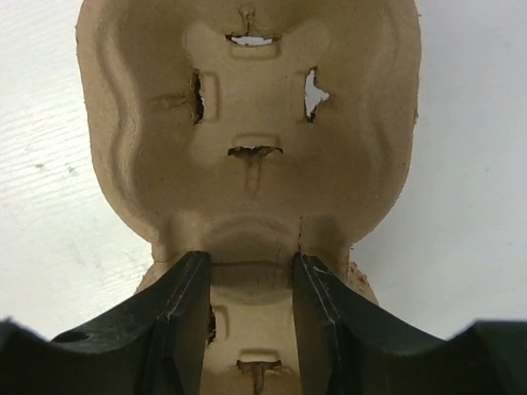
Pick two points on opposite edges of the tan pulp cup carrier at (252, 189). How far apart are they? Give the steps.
Real size ≈ 9.7 cm
Edge pixels: (102, 189), (400, 189)
Size in pixels = 400 − 102 = 298 px
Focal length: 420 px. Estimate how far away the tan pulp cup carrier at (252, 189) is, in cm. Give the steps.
Distance = focal length × real size / size in pixels = 420 × 9.7 / 298 = 13.7 cm
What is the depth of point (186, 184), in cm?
14.7
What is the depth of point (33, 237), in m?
0.239
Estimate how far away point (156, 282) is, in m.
0.105
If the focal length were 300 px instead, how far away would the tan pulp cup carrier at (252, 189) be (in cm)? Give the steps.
Distance = focal length × real size / size in pixels = 300 × 9.7 / 298 = 9.8 cm
